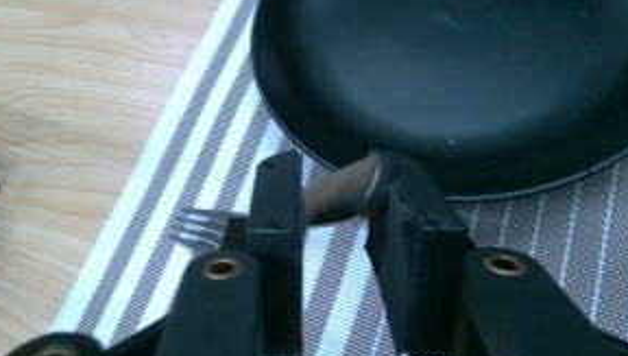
Depth to pixel (347, 282), please. A rough figure will do. Answer in a sentence.
Answer: Measured from the camera, pixel (347, 282) is 22 cm away.
Find the distance between the black plate seen at (489, 27) and the camera. A rough figure will do. Answer in a sentence.
Answer: The black plate seen at (489, 27) sits 25 cm from the camera.
Say the depth of the fork seen at (210, 223). A rough figure will do. Answer in a sentence.
Answer: The fork seen at (210, 223) sits 24 cm from the camera.
Which is the more distant of the striped mat seen at (596, 245) and pixel (539, 27)? Answer in a sentence.
Answer: Out of the striped mat seen at (596, 245) and pixel (539, 27), the one further from the camera is pixel (539, 27).
please estimate depth for pixel (256, 18)
A rough figure will do. Answer in a sentence.
Answer: The distance from the camera to pixel (256, 18) is 26 cm.
Depth reading at pixel (428, 226)? A rough figure will do. Answer in a sentence.
Answer: Pixel (428, 226) appears at a camera distance of 8 cm.
camera to pixel (97, 138) distance pls
A rough figure will do. Answer in a sentence.
Answer: From the viewpoint of this photo, pixel (97, 138) is 29 cm away.
